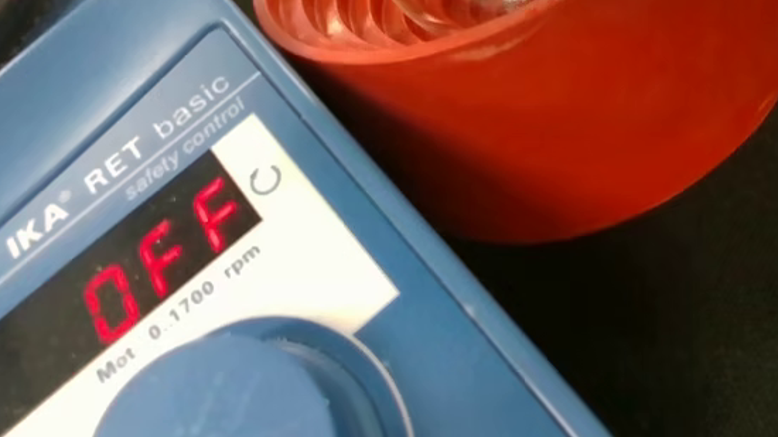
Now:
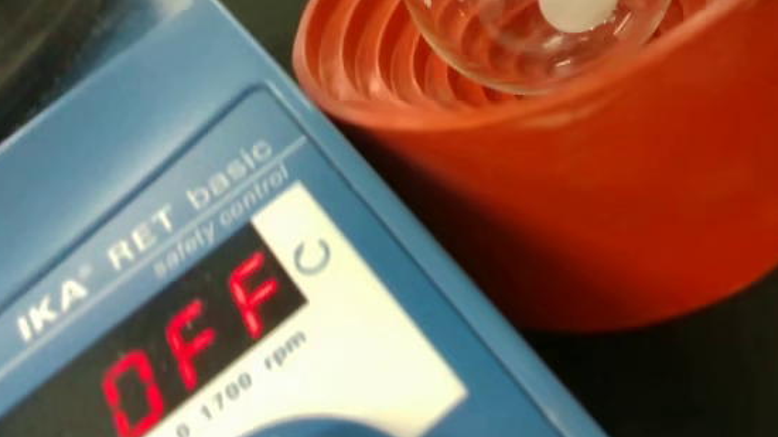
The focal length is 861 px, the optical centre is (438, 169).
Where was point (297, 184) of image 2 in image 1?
[252, 115]
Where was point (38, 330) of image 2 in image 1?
[26, 248]
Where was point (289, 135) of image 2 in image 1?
[245, 70]
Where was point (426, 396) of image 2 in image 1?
[364, 297]
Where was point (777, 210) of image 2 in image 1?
[697, 129]
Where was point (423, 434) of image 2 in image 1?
[360, 329]
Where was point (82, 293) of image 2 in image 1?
[63, 215]
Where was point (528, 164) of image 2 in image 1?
[463, 92]
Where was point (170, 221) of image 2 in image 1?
[139, 150]
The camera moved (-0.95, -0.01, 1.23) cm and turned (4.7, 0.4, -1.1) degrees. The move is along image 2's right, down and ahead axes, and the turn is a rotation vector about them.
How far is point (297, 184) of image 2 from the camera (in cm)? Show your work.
Match in image 1: (252, 115)
Lens distortion: small
Corrected for the turn = (252, 115) rotated by (-4.7, -0.4, 1.1) degrees = (246, 182)
Shift in x = 246 − 297 = -51 px
Pixels from centre = 246 − 438 = -192 px
Depth = (focal length × move right − pixels from centre × move ahead) ÷ shift = (861 × (-0.95) − (-192) × 1.23) ÷ (-51) = (-817.95 − (-236.16)) ÷ (-51) = -581.79 ÷ (-51) = 11.4 cm
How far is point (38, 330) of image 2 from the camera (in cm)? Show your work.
Match in image 1: (26, 248)
Lens distortion: small
Corrected for the turn = (26, 248) rotated by (-4.7, -0.4, 1.1) degrees = (12, 312)
Shift in x = 12 − 38 = -26 px
Pixels from centre = 12 − 438 = -426 px
Depth = (focal length × move right − pixels from centre × move ahead) ÷ shift = (861 × (-0.95) − (-426) × 1.23) ÷ (-26) = (-817.95 − (-523.98)) ÷ (-26) = -293.97 ÷ (-26) = 11.3 cm
